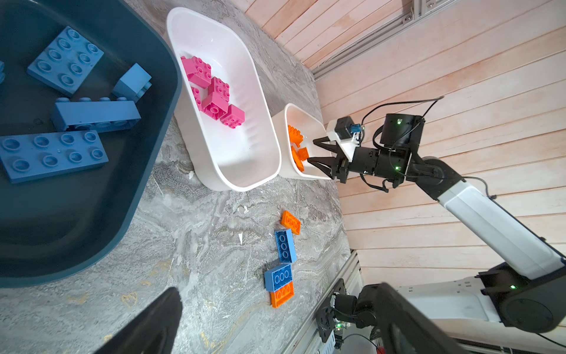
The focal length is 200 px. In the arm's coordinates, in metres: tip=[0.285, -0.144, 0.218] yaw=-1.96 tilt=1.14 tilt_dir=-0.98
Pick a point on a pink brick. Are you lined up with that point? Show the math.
Pink brick: at (233, 119)
Going straight down, the gripper lands at: (126, 283)
Offset right in the image ≈ 0.095 m
Offset up in the image ≈ 0.243 m
Image right, in the arm's axes = (cos(yaw), sin(yaw)) = (cos(-1.96), sin(-1.96)) = (-0.379, -0.925)
Image up, in the arm's axes = (-sin(yaw), cos(yaw)) = (0.925, -0.379)
Move = offset right · image right + offset up · image up = 0.095 · (-0.379, -0.925) + 0.243 · (0.925, -0.379) = (0.189, -0.180) m
New position = tip + move = (0.285, -0.144) + (0.189, -0.180) = (0.474, -0.324) m
Distance to move = √(0.189² + (-0.180)²) = 0.261 m
Lined up (within 0.02 m)? 0.261 ≥ 0.02, so no
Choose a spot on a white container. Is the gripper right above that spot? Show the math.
White container: at (234, 156)
Going straight down, the gripper lands at: (126, 283)
Offset right in the image ≈ 0.125 m
Offset up in the image ≈ 0.195 m
Image right, in the arm's axes = (cos(yaw), sin(yaw)) = (cos(-1.96), sin(-1.96)) = (-0.379, -0.925)
Image up, in the arm's axes = (-sin(yaw), cos(yaw)) = (0.925, -0.379)
Move = offset right · image right + offset up · image up = 0.125 · (-0.379, -0.925) + 0.195 · (0.925, -0.379) = (0.133, -0.190) m
New position = tip + move = (0.285, -0.144) + (0.133, -0.190) = (0.418, -0.334) m
Distance to move = √(0.133² + (-0.190)²) = 0.232 m
Lined up (within 0.02 m)? 0.232 ≥ 0.02, so no
